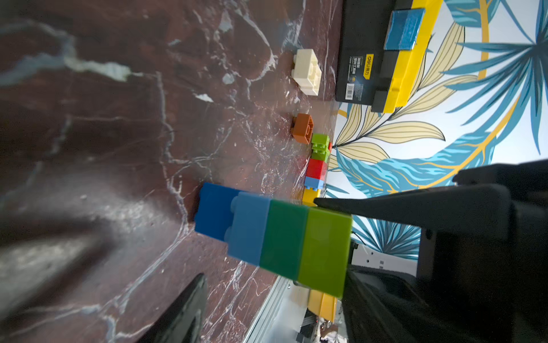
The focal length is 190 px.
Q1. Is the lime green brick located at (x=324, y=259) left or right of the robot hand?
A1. right

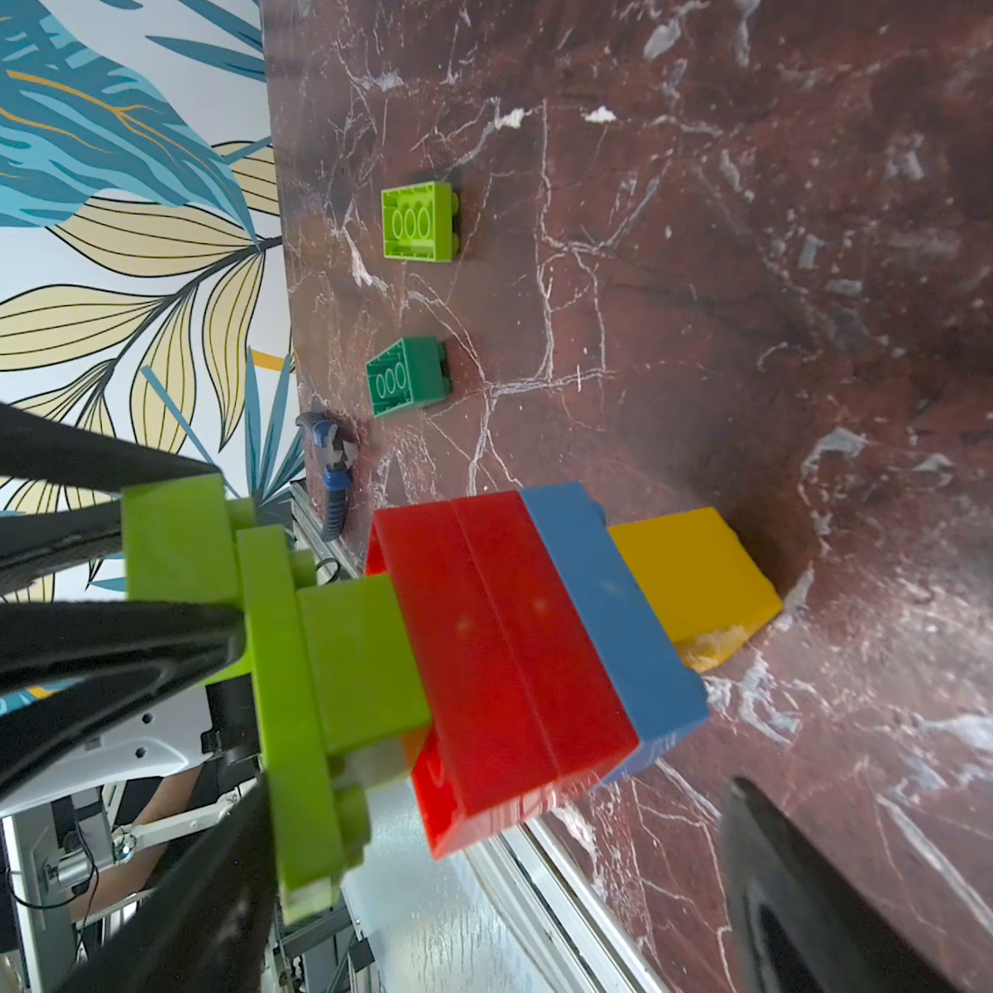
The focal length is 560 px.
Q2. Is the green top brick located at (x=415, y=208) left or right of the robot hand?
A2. left

